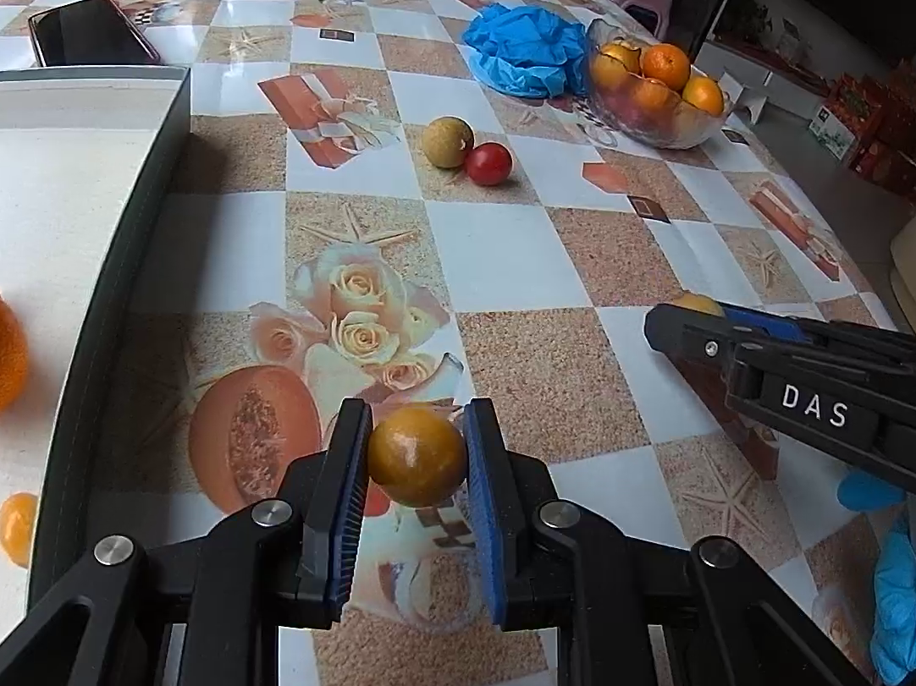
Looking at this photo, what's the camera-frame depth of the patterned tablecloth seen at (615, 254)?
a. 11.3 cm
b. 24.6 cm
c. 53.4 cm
b
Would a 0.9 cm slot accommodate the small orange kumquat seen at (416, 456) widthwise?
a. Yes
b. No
b
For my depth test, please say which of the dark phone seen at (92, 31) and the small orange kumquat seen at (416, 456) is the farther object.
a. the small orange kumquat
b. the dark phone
b
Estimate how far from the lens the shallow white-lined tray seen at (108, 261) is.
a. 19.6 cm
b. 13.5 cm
b
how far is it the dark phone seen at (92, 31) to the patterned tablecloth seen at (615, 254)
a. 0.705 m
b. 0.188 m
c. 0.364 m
c
